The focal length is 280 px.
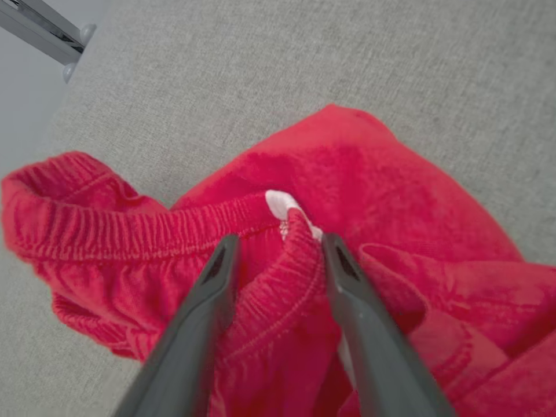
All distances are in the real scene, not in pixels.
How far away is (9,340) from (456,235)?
0.302 meters

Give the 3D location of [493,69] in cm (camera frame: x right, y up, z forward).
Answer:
(9.5, 6.2, 12.2)

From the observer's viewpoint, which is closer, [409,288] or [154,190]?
[409,288]

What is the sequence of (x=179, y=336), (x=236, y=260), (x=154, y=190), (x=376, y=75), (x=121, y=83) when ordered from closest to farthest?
(x=179, y=336) < (x=236, y=260) < (x=376, y=75) < (x=154, y=190) < (x=121, y=83)

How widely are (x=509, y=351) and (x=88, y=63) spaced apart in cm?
32.4

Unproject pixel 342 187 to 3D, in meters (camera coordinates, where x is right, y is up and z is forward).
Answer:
(0.024, 0.007, 0.104)

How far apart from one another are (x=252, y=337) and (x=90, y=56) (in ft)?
0.907

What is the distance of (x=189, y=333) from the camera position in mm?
67

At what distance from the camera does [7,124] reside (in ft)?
1.404

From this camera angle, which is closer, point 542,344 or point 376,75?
point 542,344

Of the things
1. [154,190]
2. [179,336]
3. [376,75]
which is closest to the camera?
[179,336]

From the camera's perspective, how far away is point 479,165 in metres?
0.117

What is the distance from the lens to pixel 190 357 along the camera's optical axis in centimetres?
6.3

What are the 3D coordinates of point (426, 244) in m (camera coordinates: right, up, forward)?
(0.050, -0.012, 0.092)

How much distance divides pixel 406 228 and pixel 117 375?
0.175m

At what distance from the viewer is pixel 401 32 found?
0.452 feet

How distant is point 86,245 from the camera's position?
0.090m

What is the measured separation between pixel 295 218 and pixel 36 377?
222 mm

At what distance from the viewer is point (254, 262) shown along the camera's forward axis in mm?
112

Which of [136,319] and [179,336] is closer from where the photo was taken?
[179,336]

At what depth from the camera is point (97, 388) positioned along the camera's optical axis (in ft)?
0.539

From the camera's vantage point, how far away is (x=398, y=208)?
0.096 metres

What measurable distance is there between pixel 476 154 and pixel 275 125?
94 mm
